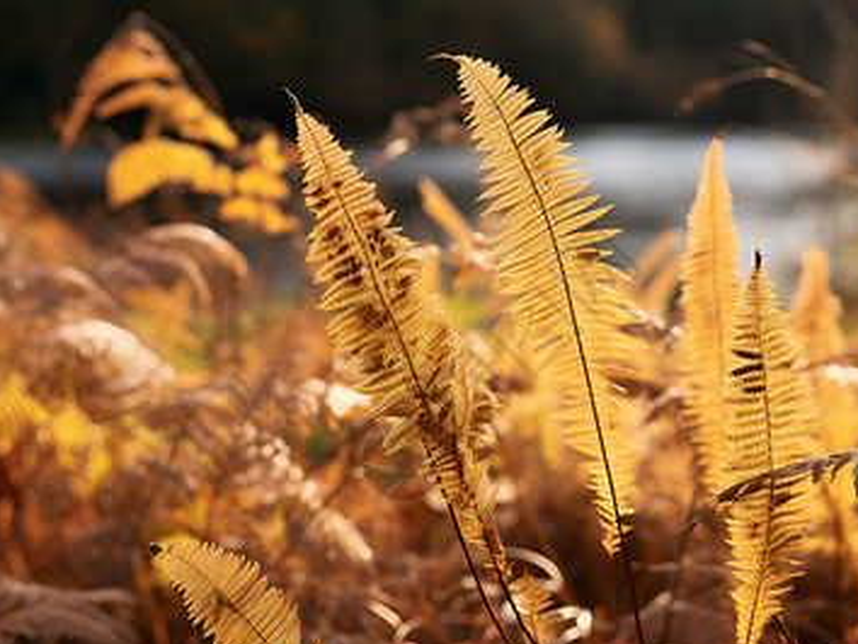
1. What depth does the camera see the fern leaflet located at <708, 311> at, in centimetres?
120.8 centimeters
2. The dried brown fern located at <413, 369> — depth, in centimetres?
97.9 centimeters
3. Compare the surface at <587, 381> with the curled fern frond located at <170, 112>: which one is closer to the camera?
the surface at <587, 381>
